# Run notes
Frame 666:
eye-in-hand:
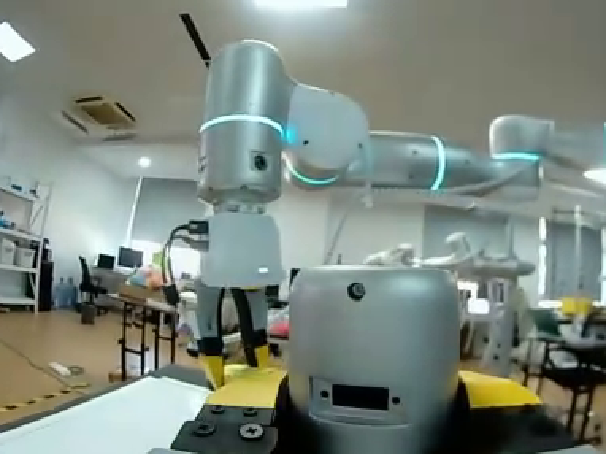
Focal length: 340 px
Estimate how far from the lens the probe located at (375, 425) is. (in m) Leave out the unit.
0.07

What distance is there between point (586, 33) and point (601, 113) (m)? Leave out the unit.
1.10

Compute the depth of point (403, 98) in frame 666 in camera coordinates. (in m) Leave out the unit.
2.75

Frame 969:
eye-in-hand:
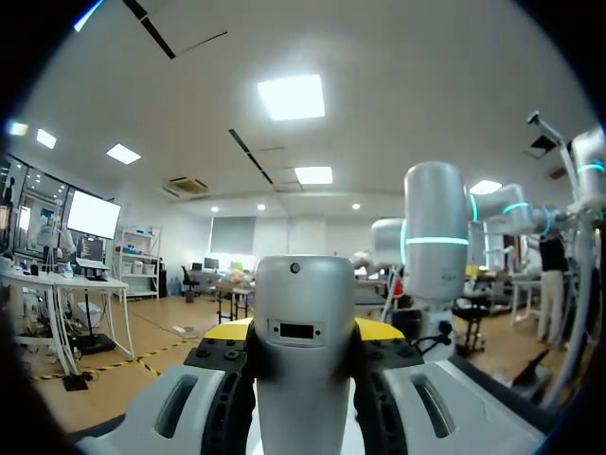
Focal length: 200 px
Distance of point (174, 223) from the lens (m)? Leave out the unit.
4.58

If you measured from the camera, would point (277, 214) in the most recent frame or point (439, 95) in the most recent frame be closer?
point (439, 95) in the most recent frame

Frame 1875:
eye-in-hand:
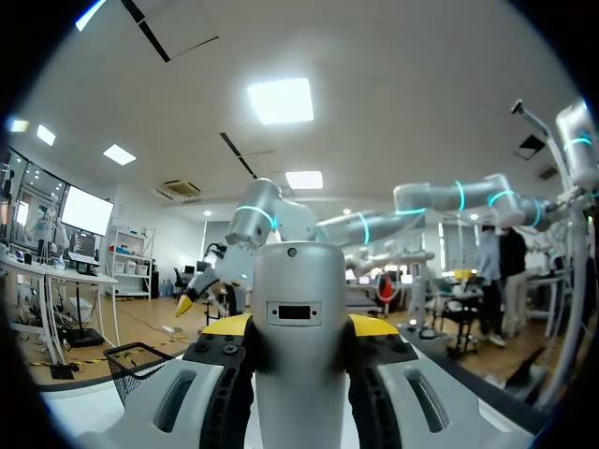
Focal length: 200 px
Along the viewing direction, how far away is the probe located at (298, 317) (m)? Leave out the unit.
0.08

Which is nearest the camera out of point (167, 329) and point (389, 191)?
point (167, 329)

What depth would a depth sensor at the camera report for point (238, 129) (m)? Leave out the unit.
2.14

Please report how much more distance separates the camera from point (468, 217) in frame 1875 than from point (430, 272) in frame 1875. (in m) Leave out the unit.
1.59

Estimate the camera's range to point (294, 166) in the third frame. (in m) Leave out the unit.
3.06

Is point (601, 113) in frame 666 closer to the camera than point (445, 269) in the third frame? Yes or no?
Yes

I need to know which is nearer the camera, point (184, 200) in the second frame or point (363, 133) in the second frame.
point (363, 133) in the second frame

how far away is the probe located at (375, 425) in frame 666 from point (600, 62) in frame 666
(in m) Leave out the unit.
2.79

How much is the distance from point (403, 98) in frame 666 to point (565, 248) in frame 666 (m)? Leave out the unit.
3.27

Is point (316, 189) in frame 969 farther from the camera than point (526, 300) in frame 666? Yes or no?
Yes

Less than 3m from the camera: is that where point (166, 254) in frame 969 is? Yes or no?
No

